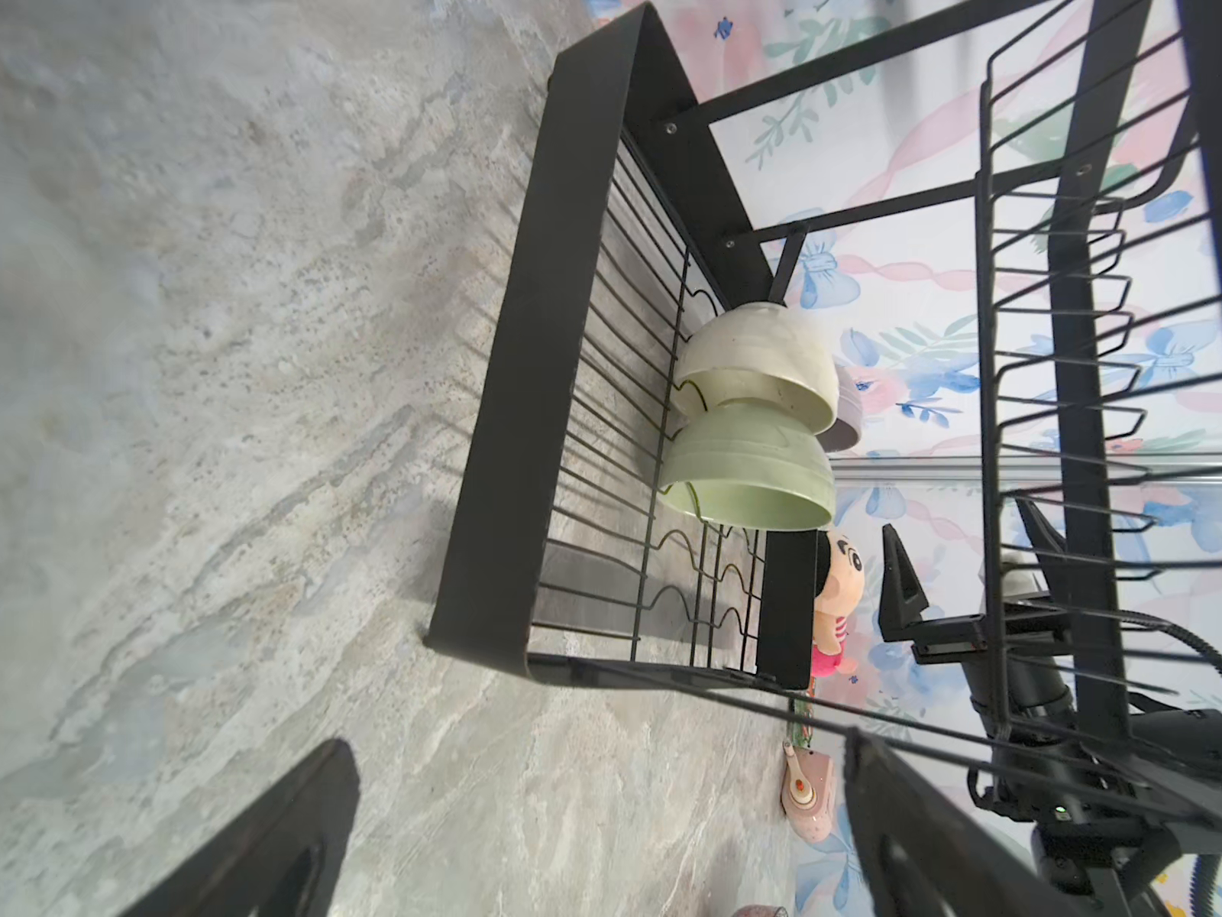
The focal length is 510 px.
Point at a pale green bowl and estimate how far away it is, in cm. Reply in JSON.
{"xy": [745, 472], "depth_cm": 28.7}
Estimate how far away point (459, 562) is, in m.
0.191
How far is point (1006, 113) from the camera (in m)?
0.364
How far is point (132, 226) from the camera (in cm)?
13.5
